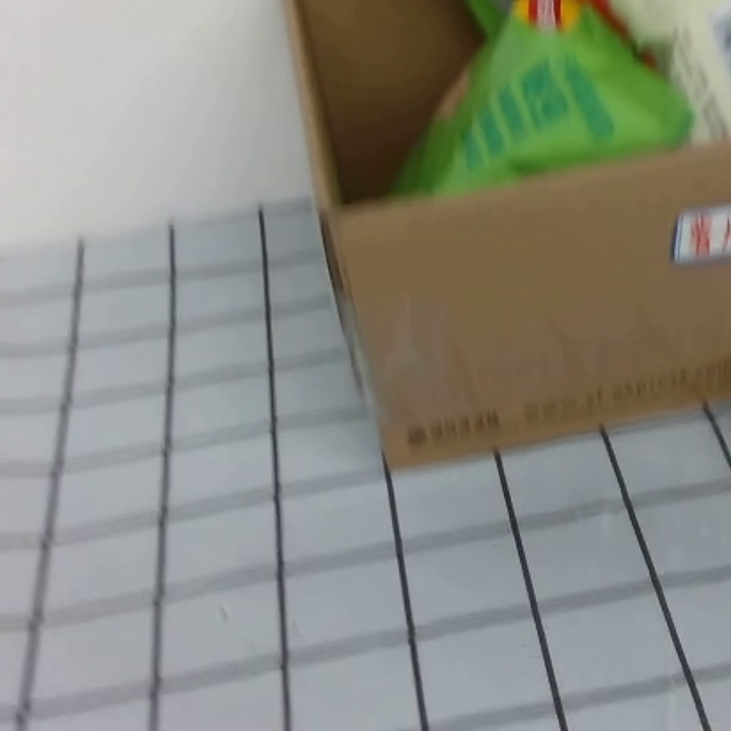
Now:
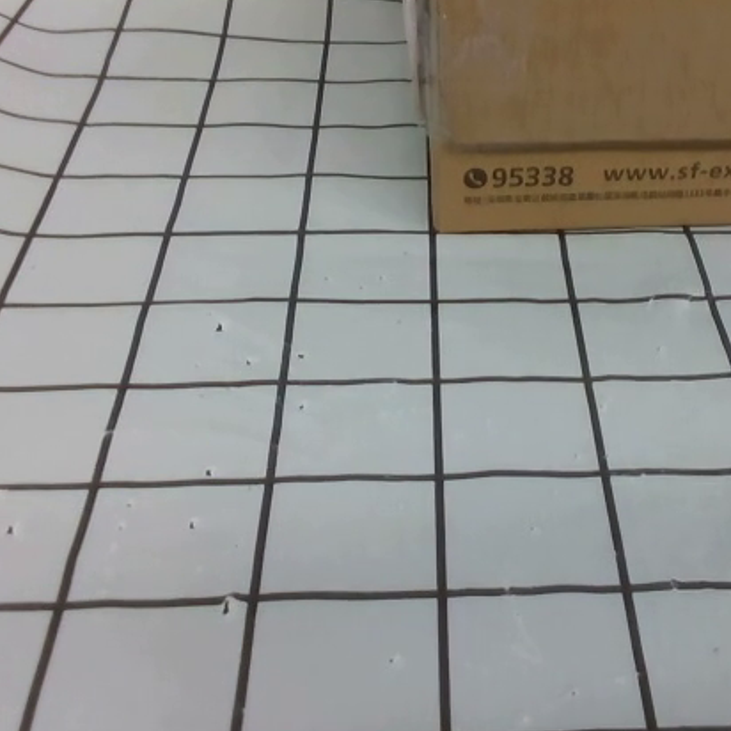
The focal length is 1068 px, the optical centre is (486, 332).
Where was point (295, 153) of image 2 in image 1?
[257, 406]
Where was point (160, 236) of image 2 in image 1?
[156, 527]
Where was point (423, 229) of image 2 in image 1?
[378, 467]
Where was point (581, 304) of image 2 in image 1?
[521, 526]
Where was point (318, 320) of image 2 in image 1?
[305, 588]
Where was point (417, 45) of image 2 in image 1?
[350, 353]
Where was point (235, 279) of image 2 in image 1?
[229, 557]
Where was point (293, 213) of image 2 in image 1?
[266, 476]
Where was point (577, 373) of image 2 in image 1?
[525, 598]
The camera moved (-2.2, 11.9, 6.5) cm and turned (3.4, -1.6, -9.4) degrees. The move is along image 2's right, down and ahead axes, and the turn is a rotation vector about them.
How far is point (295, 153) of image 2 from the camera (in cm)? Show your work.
Match in image 1: (257, 406)
Lens distortion: small
Corrected for the turn = (257, 406) rotated by (-3.4, 1.6, 9.4) degrees = (273, 433)
Parallax in y = 433 − 153 = 280 px
Pixels from centre = 433 − 332 = 101 px
Depth = (focal length × move down − pixels from centre × move ahead) ÷ parallax = (1068 × 11.9 − 101 × 6.5) ÷ 280 = (12709.2 − 656.5) ÷ 280 = 12052.7 ÷ 280 = 43.0 cm
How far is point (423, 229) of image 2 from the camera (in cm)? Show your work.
Match in image 1: (378, 467)
Lens distortion: small
Corrected for the turn = (378, 467) rotated by (-3.4, 1.6, 9.4) degrees = (381, 514)
Parallax in y = 514 − 229 = 285 px
Pixels from centre = 514 − 332 = 182 px
Depth = (focal length × move down − pixels from centre × move ahead) ÷ parallax = (1068 × 11.9 − 182 × 6.5) ÷ 285 = (12709.2 − 1183) ÷ 285 = 11526.2 ÷ 285 = 40.4 cm
